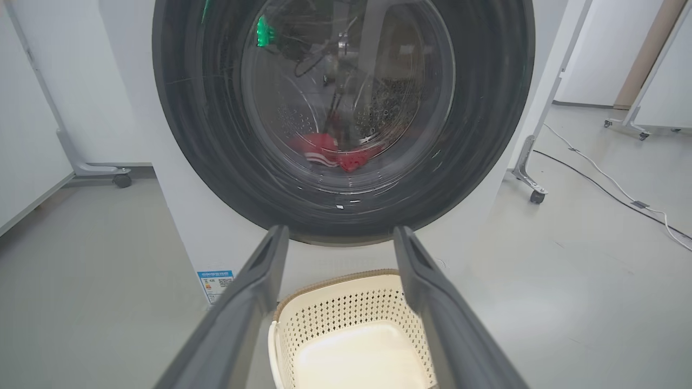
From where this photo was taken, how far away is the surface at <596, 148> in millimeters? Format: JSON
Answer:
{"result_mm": 1647}
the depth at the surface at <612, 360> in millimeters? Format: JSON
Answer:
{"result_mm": 603}
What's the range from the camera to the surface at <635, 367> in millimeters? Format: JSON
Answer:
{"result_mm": 594}
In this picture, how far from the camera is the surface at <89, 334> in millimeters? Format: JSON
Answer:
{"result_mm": 428}
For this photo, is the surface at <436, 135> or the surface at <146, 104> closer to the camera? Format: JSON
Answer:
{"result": "surface at <146, 104>"}
